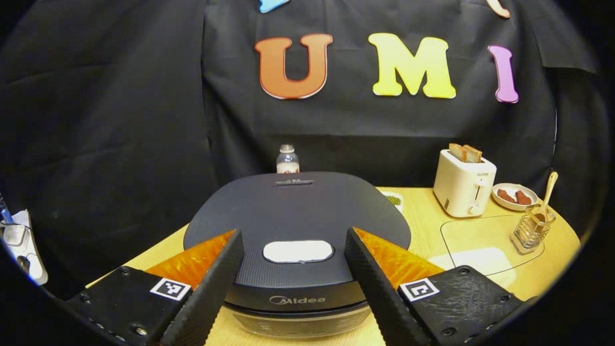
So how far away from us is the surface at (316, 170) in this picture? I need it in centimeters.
Close to 84.1 cm.
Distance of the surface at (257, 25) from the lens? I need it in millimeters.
Looks like 660 mm.
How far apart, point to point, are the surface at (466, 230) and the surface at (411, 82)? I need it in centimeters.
Estimated: 60.7 cm.
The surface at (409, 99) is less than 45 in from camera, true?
Yep
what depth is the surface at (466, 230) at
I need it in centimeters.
39.5 cm, roughly.
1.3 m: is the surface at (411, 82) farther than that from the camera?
Nope
